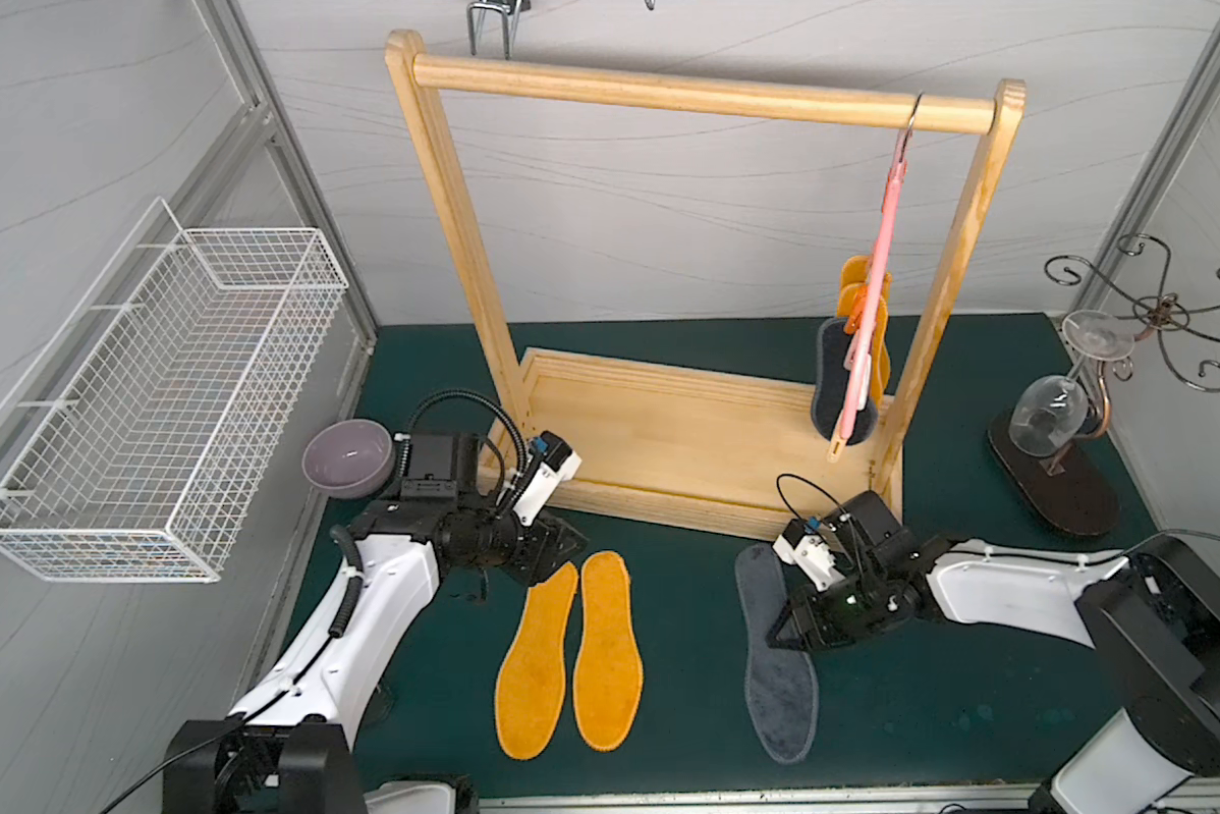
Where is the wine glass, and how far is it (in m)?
(1048, 418), 0.870 m
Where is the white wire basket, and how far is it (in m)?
(196, 399), 0.726 m
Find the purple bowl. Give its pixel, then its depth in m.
(345, 459), 1.025 m
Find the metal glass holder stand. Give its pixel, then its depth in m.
(1074, 489), 1.026 m
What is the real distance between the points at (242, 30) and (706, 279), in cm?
68.9
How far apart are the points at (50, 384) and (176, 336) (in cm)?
14.3
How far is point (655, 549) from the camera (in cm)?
98.3
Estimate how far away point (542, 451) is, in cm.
75.6
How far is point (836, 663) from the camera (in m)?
0.887
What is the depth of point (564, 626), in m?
0.907
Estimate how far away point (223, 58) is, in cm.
88.7
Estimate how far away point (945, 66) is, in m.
0.945
